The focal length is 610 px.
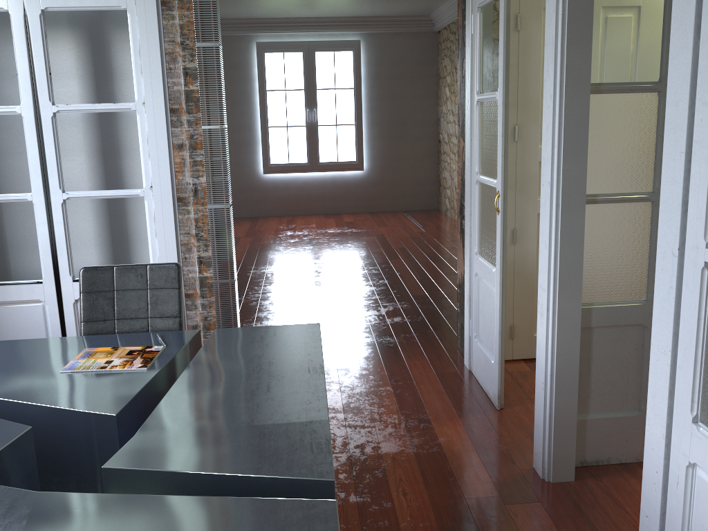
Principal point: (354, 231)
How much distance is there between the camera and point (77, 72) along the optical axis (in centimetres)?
332

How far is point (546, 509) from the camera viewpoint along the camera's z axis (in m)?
2.37

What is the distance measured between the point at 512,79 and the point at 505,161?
0.76 metres

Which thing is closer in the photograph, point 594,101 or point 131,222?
point 594,101

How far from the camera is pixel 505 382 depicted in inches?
138

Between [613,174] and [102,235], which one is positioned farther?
[102,235]

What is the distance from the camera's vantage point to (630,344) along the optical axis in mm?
2580

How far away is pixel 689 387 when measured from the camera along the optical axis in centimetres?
155

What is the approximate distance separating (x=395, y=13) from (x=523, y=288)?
6393mm

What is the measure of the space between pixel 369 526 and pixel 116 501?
1.18m

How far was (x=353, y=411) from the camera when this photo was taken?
3.20 metres

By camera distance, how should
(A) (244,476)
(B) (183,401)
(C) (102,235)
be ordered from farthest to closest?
1. (C) (102,235)
2. (B) (183,401)
3. (A) (244,476)

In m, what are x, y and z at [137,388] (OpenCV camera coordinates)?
(-0.71, 0.51, 2.01)

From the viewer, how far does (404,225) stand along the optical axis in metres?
8.64

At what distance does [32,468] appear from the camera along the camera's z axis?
177cm

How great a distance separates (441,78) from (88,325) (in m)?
7.79

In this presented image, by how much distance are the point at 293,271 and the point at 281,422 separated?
4.46m

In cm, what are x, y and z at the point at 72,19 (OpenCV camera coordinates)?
(-150, -113, 327)

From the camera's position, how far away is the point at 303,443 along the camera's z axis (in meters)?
1.64

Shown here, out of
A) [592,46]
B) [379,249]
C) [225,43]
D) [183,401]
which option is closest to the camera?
[183,401]

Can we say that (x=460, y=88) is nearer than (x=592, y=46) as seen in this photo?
No

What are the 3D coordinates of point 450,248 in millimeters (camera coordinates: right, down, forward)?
(1109, 199, 7039)

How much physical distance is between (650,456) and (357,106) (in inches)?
323
